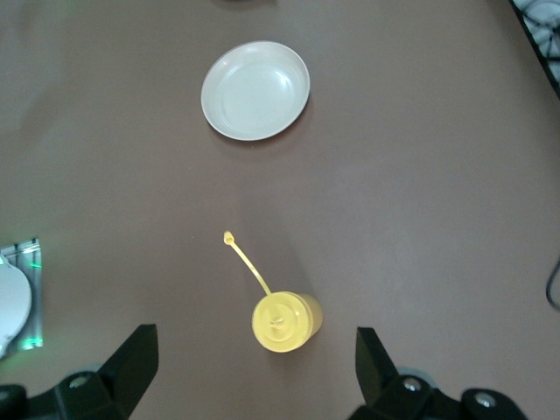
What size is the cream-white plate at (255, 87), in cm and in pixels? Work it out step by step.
True size: about 20.2 cm
Edge pixels: (205, 116), (306, 65)
Size in pixels = sqrt((306 - 205)^2 + (116 - 65)^2) = 113 px
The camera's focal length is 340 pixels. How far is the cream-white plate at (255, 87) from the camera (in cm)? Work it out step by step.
Distance from the camera = focal length * true size / size in pixels = 340 * 20.2 / 113 = 60.8 cm
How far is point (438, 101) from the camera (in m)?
0.552
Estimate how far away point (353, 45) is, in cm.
61.0
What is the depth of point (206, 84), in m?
0.629
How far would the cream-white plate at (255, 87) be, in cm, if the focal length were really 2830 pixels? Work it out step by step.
Distance from the camera = focal length * true size / size in pixels = 2830 * 20.2 / 113 = 505.9 cm
